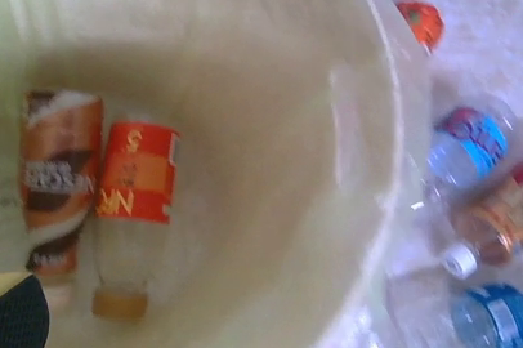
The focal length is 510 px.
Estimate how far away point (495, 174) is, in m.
0.552
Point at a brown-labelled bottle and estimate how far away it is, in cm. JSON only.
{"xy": [59, 172], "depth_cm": 36.7}
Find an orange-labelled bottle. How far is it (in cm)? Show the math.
Pixel: (134, 178)
Opposite edges: (119, 319), (145, 122)
Size in pixels = √((145 - 119)² + (319 - 122)²) = 199 px
Real size ≈ 15.0 cm
Depth = focal length · real size / size in pixels = 510 · 15.0 / 199 = 38.4 cm
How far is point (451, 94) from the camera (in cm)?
59.2
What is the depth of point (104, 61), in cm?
39.5
